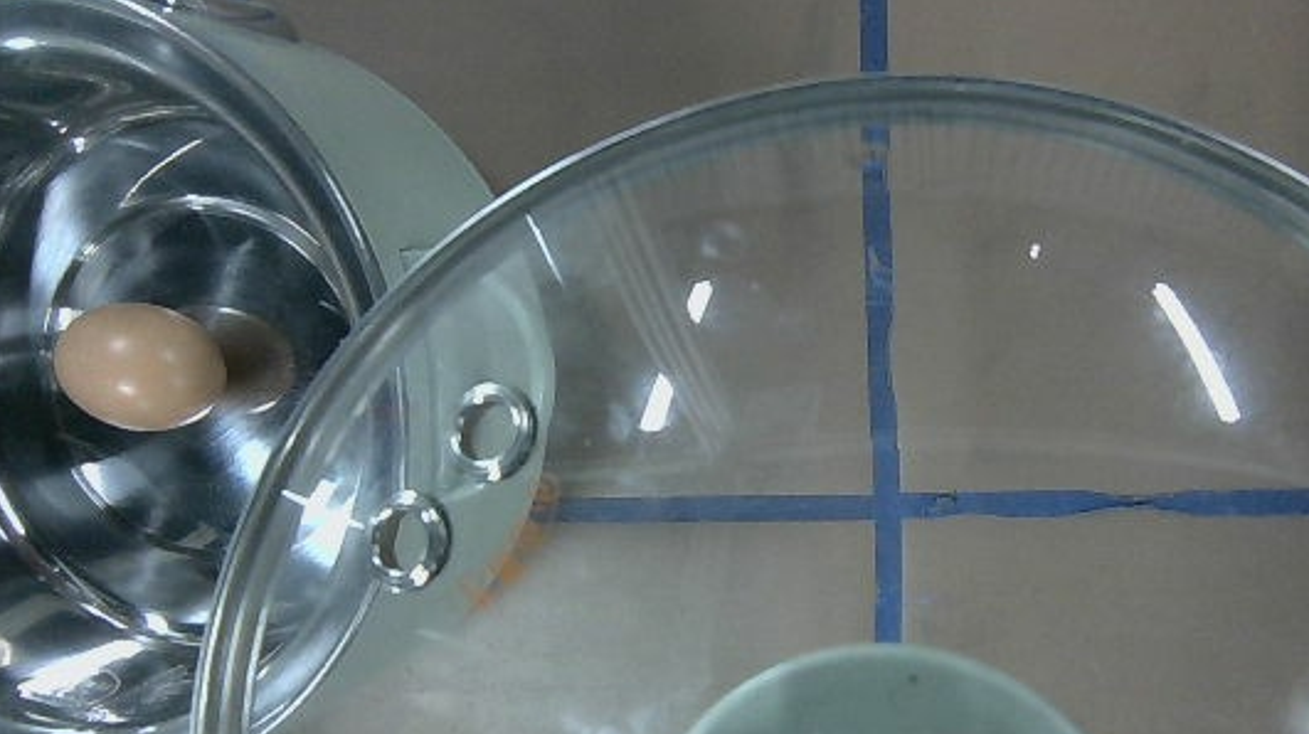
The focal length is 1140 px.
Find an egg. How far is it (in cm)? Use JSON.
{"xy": [141, 365], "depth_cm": 37.0}
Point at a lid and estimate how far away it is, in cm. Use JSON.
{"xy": [1021, 383], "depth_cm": 41.3}
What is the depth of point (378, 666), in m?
0.251
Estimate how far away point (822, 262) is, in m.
0.413
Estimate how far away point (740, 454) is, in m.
0.420
